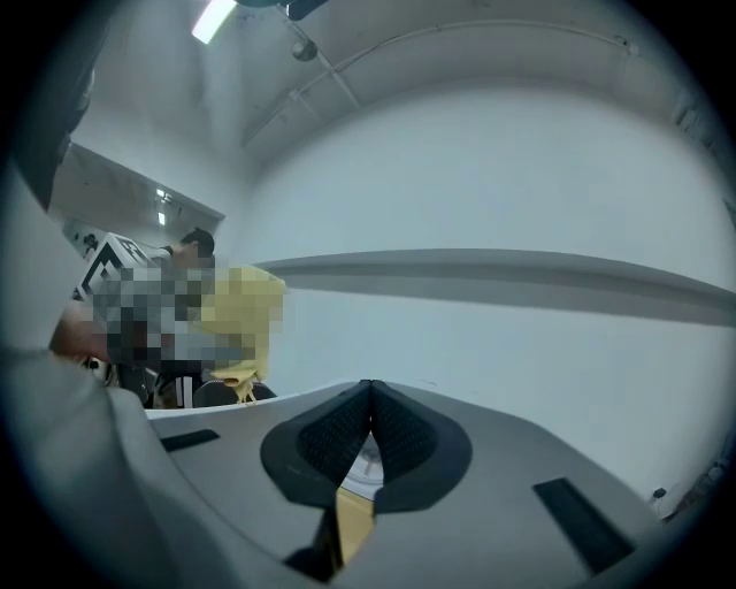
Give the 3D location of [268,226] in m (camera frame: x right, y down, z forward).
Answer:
(-0.855, -0.567, 1.289)

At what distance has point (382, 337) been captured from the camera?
30.45 inches

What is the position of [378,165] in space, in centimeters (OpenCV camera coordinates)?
(4.9, -71.3, 83.7)

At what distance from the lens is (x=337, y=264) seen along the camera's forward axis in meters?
0.955

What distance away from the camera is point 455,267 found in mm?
685

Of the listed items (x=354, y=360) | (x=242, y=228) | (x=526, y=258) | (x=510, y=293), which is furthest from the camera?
(x=242, y=228)

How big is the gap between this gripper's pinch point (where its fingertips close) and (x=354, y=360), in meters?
0.761

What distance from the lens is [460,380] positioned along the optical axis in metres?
0.584

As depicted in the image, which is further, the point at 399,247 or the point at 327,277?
the point at 327,277

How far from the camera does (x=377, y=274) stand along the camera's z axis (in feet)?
2.807

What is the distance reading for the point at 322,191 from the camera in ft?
3.344

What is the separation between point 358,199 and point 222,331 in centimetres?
87.9

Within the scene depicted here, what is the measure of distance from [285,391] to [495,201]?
1.517 metres

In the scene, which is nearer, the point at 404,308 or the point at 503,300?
the point at 503,300

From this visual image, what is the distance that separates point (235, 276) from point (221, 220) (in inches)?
98.95

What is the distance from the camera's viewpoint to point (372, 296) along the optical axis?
84.4 centimetres

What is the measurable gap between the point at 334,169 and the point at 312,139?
0.897 meters

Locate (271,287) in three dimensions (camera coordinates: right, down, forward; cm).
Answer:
(-10.4, -0.7, 17.0)

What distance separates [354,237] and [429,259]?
0.350 meters

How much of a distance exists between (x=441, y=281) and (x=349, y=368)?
0.599 meters

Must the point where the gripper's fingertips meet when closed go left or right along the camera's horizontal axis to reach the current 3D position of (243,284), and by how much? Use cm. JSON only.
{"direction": "left", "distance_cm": 12.0}

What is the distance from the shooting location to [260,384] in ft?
2.289

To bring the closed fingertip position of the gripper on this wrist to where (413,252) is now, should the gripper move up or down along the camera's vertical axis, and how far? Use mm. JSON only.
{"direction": "up", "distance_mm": 213}

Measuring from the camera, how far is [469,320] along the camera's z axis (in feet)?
2.029

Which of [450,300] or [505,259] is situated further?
[450,300]

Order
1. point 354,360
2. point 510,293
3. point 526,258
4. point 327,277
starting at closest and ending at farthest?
point 526,258
point 510,293
point 354,360
point 327,277

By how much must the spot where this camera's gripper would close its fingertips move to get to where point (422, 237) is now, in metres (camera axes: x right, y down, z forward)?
(0.205, -0.263, 0.517)
